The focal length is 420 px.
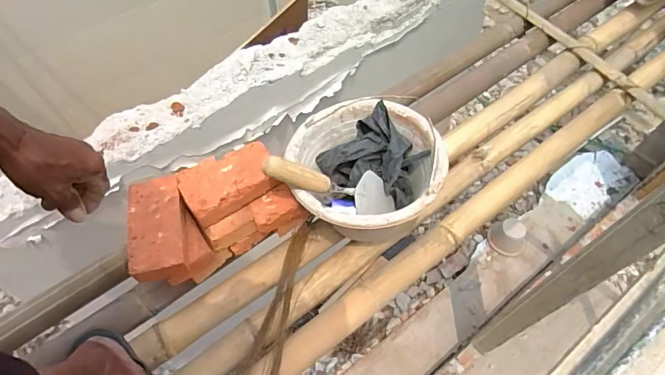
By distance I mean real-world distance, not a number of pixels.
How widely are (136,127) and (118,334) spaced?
619 mm

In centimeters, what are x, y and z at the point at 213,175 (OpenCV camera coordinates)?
(-19.9, -1.9, 70.1)

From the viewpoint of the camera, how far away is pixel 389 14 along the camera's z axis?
139.7 cm

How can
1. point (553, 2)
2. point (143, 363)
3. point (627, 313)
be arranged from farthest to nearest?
point (553, 2)
point (143, 363)
point (627, 313)

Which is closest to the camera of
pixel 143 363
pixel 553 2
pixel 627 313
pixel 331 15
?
pixel 627 313

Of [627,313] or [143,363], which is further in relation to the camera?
[143,363]

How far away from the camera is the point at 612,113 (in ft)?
3.136

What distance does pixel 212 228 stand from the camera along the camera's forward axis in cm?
68.6

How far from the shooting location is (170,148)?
1164 mm

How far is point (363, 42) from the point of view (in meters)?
1.381

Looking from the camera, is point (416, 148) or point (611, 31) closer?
point (416, 148)

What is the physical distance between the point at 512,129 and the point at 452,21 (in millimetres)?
753

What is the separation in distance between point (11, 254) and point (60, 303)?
18.36 inches

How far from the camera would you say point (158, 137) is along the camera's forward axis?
44.60 inches

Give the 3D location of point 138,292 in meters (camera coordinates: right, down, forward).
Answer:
(-0.338, 0.182, 0.727)

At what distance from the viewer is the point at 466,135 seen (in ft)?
2.957

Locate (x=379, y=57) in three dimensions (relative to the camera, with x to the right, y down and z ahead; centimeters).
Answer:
(16.9, -46.1, 148.4)

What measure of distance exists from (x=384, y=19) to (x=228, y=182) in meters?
0.964

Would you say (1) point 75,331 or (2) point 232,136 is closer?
(1) point 75,331

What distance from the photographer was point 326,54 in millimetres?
1316

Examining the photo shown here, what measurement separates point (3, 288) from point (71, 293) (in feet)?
1.955

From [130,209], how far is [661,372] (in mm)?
708

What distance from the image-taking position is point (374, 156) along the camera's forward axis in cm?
70.3
